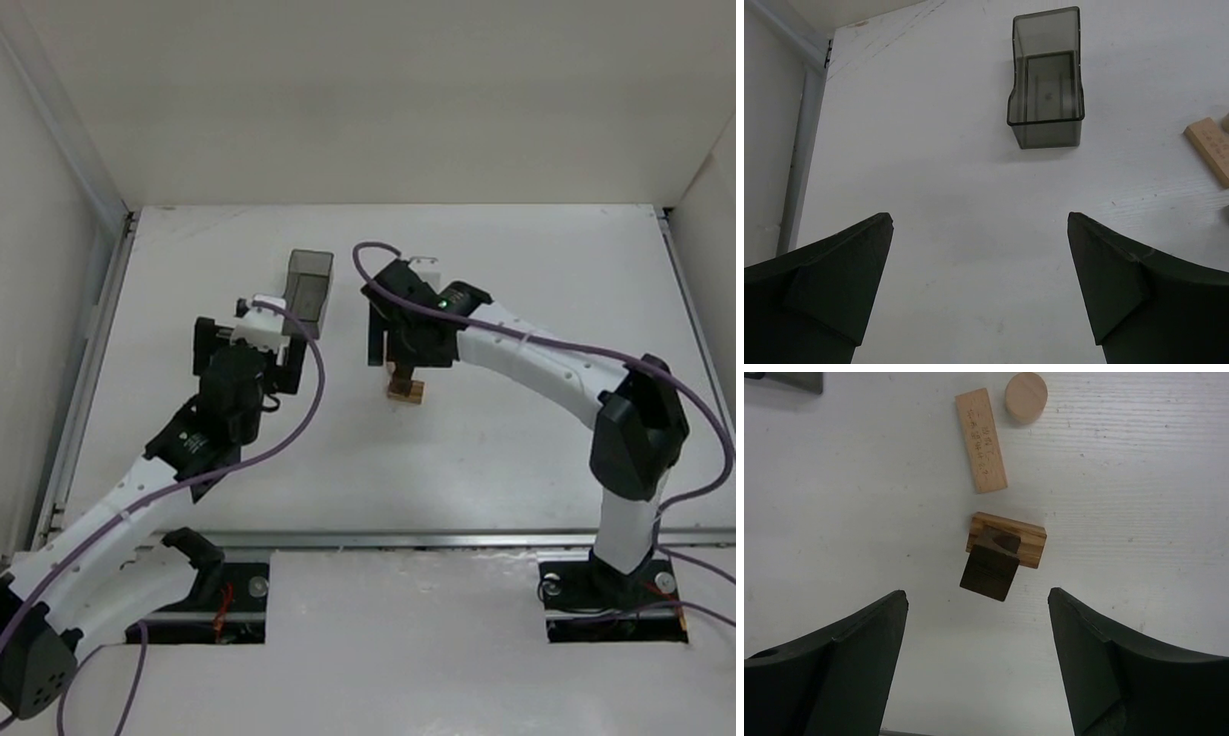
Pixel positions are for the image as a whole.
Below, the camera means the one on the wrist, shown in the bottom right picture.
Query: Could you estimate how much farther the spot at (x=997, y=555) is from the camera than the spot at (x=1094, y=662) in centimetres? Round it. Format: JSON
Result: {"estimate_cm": 9}
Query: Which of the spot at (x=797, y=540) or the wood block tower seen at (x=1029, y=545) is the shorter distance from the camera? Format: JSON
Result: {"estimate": "wood block tower seen at (x=1029, y=545)"}
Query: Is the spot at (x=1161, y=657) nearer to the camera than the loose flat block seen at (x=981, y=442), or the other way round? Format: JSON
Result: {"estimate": "spot at (x=1161, y=657)"}
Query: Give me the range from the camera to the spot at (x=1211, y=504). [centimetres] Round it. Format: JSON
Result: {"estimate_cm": 24}
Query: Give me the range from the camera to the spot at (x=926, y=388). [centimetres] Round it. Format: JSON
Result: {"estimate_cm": 24}
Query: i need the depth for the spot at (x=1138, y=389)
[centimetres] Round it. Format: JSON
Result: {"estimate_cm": 22}
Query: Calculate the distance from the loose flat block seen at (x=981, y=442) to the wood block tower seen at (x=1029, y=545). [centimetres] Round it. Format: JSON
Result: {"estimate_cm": 9}
